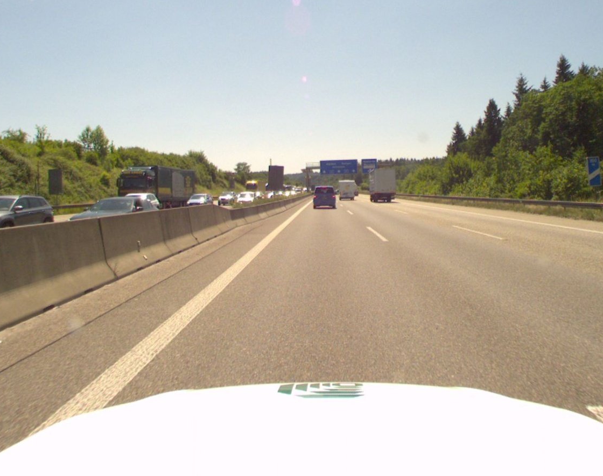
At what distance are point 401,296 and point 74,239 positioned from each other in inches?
203

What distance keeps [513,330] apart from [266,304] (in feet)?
10.4

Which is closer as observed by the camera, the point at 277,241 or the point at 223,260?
the point at 223,260

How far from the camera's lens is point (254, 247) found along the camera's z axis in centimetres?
1435

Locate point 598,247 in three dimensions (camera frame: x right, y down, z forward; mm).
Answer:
(7541, 207, 13173)

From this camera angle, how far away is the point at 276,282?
353 inches

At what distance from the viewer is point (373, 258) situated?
11.6m

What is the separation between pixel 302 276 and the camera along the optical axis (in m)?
9.43

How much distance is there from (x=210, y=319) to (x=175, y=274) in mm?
3772

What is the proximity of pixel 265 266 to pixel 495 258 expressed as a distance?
4.99 metres

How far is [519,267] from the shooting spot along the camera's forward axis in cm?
1025

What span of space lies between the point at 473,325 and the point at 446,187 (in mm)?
68528

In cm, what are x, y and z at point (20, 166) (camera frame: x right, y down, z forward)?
(-2438, -628, 4551)

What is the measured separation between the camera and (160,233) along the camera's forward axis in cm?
1272

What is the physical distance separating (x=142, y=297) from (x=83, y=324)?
60.7 inches

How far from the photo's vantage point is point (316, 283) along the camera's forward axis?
8.66 m

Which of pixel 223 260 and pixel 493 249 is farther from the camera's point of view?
pixel 493 249

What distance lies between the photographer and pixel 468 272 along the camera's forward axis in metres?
9.58

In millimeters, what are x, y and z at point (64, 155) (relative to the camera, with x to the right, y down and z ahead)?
(-29883, -10526, 65949)

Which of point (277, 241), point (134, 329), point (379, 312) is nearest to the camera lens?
point (134, 329)

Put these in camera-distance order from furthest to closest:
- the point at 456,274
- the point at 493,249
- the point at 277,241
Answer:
the point at 277,241 → the point at 493,249 → the point at 456,274

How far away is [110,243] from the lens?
9.83 m

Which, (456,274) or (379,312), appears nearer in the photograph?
(379,312)
